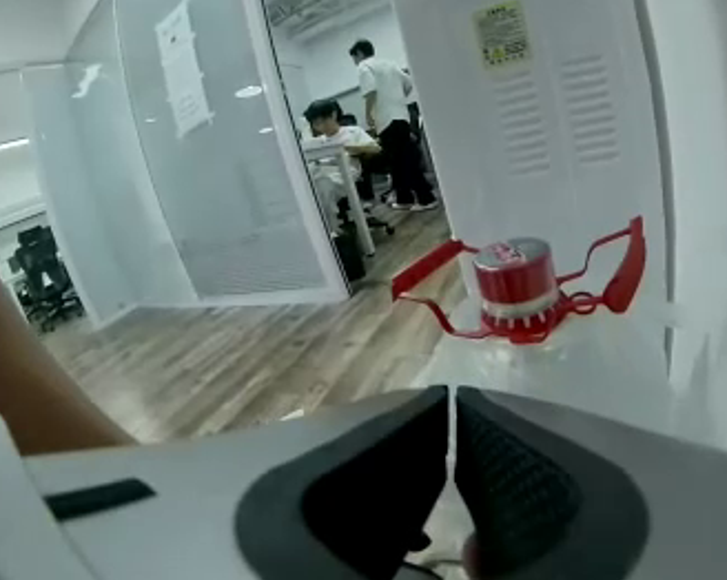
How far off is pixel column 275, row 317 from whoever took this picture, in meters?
1.74 m

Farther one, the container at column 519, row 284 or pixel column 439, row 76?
pixel column 439, row 76

